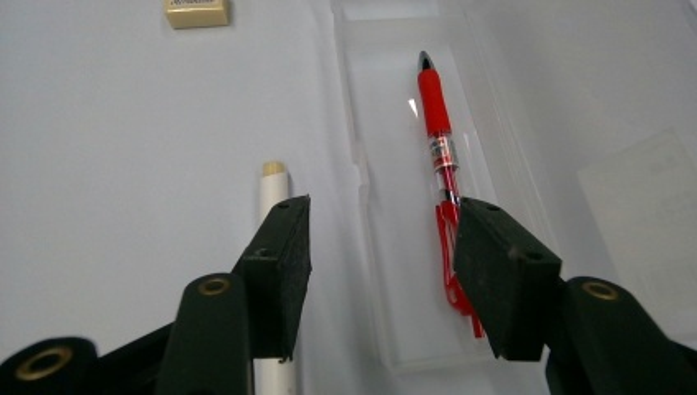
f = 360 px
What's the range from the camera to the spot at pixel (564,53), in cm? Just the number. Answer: 21.3
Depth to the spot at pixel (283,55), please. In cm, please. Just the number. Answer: 20.3
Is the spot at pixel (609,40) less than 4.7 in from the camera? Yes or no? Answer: no
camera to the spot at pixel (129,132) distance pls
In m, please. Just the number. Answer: 0.181
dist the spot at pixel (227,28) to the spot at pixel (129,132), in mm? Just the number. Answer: 83
